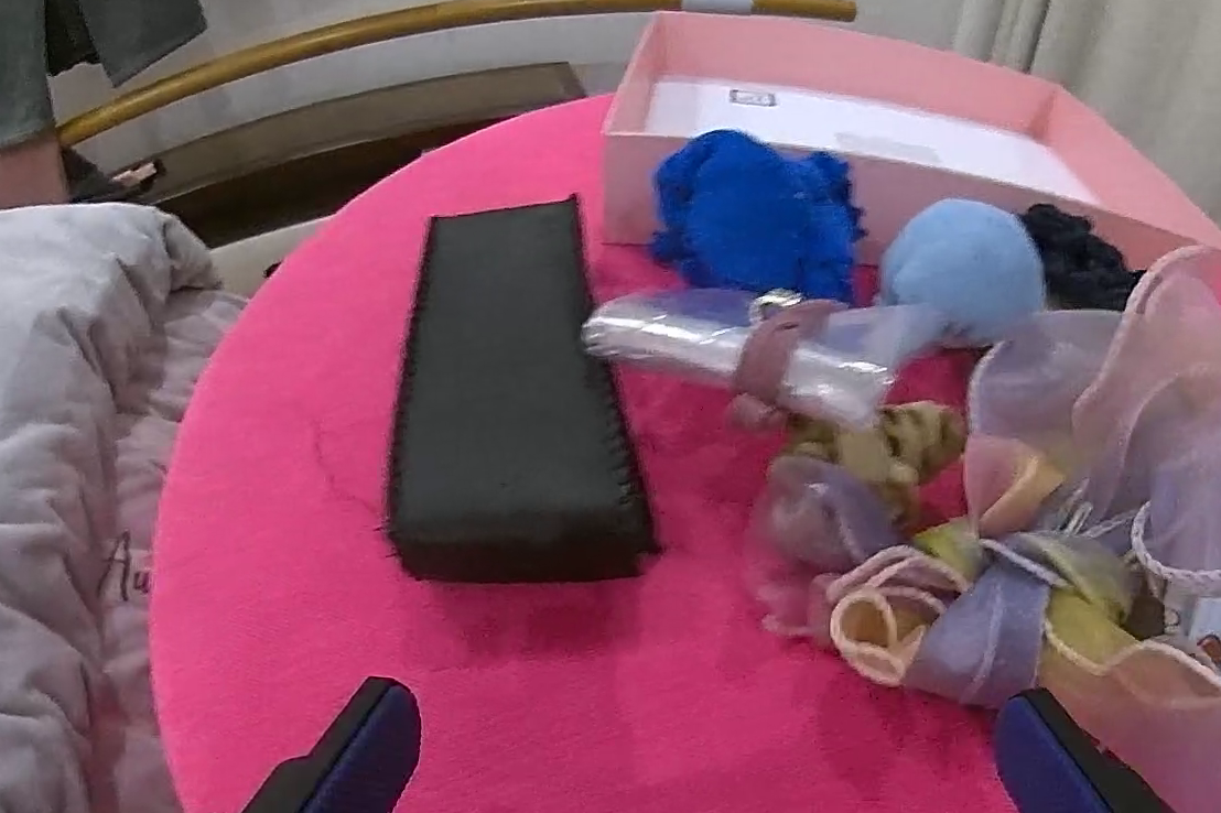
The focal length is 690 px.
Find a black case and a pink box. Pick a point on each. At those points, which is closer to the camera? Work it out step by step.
Black case: at (516, 476), depth ≈ 15.7 cm
Pink box: at (920, 123), depth ≈ 40.6 cm
Comparison: 15.7 < 40.6
Closer: black case
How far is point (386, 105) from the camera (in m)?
1.380
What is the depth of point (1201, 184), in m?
0.986
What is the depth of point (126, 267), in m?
0.375
